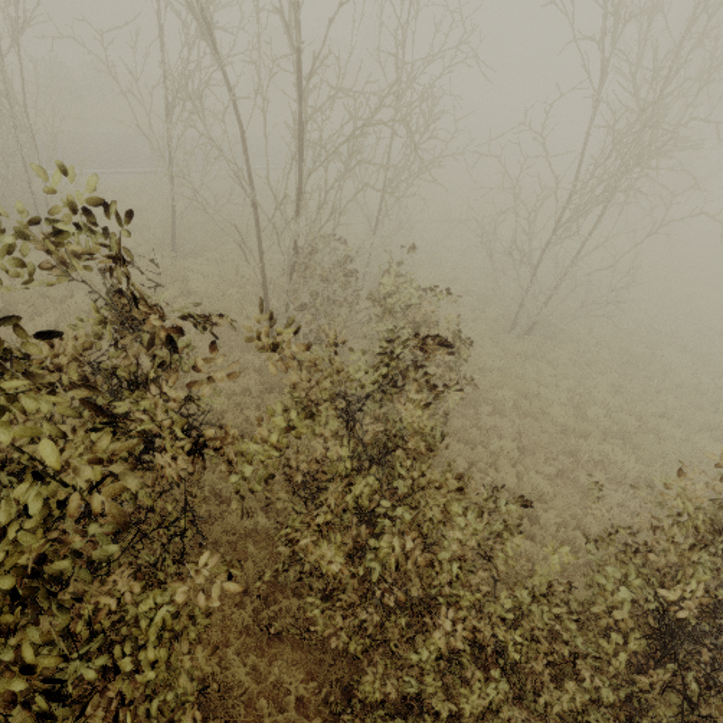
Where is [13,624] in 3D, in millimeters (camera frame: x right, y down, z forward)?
(-1441, 1082, 1849)

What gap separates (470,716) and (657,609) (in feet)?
6.95

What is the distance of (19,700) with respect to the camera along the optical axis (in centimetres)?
210

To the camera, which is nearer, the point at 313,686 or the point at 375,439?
the point at 375,439

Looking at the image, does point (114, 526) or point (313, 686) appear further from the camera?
point (313, 686)

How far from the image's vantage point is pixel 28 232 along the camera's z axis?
102 inches

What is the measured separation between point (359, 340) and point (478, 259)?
9.18 meters

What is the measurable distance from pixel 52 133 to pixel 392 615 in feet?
54.3

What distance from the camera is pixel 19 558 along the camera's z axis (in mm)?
2044

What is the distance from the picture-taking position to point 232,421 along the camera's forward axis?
9138 millimetres

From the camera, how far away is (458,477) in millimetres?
4037

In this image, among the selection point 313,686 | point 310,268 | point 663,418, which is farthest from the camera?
point 663,418

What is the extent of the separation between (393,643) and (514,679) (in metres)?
1.41

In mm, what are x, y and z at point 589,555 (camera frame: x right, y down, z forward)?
(2123, 1805, 4604)

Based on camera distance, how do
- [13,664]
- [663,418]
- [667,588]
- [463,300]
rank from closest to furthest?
[13,664]
[667,588]
[663,418]
[463,300]

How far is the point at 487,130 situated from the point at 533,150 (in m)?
7.41

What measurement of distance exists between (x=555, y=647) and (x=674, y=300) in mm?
17892

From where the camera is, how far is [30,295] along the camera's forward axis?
38.1 feet

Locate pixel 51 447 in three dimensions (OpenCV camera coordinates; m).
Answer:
(-1.02, 0.28, 1.45)

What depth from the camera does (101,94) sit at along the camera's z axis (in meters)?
30.3

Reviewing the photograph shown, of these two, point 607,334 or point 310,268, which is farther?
point 607,334

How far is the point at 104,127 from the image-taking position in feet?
85.8
